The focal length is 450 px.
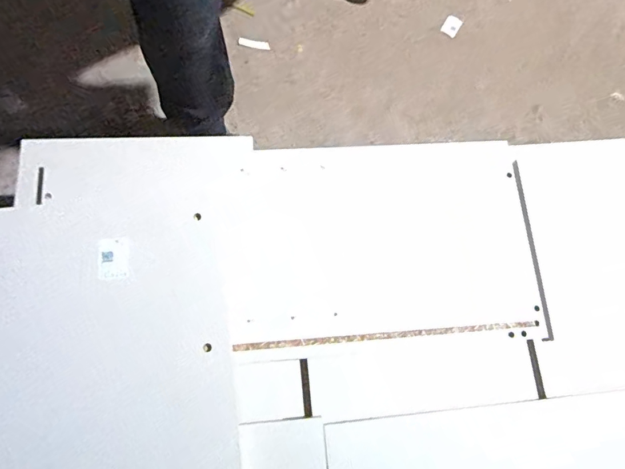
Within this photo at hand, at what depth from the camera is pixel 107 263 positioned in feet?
2.139

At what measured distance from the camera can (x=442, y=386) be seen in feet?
2.247

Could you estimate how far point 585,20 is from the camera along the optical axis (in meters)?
1.305

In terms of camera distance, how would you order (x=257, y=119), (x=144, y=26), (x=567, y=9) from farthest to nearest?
(x=567, y=9) > (x=257, y=119) > (x=144, y=26)

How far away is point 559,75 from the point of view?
1236mm

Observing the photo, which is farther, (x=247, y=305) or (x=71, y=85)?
(x=71, y=85)

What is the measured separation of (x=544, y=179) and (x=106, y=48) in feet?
3.765

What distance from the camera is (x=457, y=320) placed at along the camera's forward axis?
2.265 ft

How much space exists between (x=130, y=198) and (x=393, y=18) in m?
0.919

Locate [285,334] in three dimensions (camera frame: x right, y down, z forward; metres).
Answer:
(-0.040, 0.145, 0.661)

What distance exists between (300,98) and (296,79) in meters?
0.054

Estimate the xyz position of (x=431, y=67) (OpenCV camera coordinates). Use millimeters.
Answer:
(316, -443, 1202)

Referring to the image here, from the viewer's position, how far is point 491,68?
47.43 inches

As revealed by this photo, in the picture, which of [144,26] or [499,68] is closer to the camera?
[144,26]

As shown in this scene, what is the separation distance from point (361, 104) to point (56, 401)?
35.54 inches

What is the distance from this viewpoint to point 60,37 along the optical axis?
1196 mm

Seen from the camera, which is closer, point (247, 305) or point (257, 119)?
point (247, 305)

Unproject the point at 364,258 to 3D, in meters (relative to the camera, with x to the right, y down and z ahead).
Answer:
(0.082, 0.037, 0.712)

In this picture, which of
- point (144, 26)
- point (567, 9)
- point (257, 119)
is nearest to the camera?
point (144, 26)

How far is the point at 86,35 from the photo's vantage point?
4.042ft

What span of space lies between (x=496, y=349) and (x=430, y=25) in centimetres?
93.0

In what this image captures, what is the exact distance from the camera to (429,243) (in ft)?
2.411

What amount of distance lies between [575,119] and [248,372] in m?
1.085
